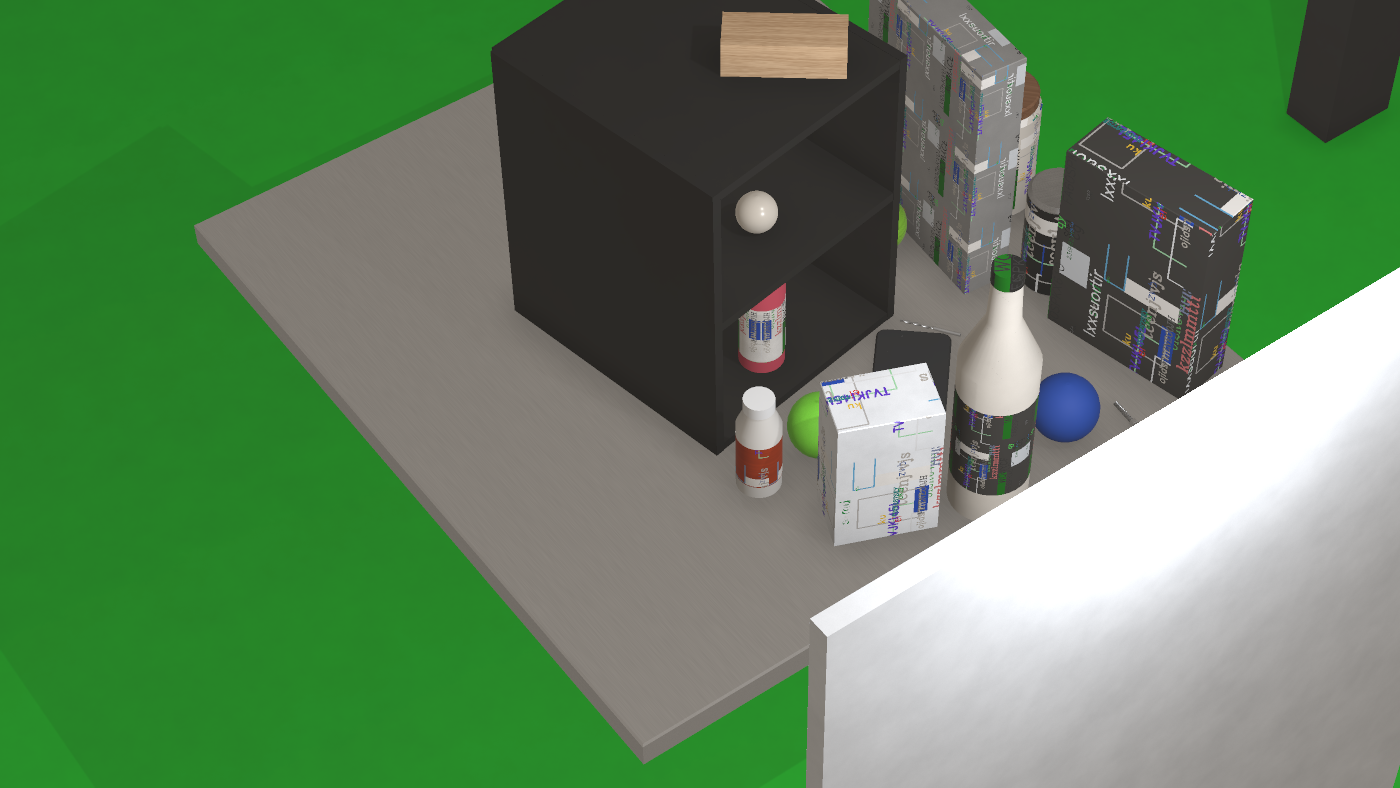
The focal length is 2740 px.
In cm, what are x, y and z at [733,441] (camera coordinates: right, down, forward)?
(3.2, 4.5, 262.0)

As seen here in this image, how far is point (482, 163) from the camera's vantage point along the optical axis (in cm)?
288.8

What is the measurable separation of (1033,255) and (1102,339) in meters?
0.110

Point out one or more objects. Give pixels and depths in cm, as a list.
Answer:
- box (956, 131): 262.1 cm

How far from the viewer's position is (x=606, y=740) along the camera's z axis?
10.594 ft

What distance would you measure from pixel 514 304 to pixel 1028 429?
564 millimetres

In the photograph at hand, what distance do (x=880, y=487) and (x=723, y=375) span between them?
0.252 metres

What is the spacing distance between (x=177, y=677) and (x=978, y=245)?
118.9cm

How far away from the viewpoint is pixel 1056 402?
2.568 metres

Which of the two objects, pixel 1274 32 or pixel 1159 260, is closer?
pixel 1159 260

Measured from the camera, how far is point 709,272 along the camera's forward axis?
2.430m

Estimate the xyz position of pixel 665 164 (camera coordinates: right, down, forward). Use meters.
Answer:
(-0.030, -0.200, 2.386)

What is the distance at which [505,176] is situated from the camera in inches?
102.41

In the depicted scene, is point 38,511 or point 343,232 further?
point 38,511

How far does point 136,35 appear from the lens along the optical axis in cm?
409.9

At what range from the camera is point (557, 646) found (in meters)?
2.462

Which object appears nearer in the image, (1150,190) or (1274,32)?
(1150,190)

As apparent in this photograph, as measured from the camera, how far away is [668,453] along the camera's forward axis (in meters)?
2.612
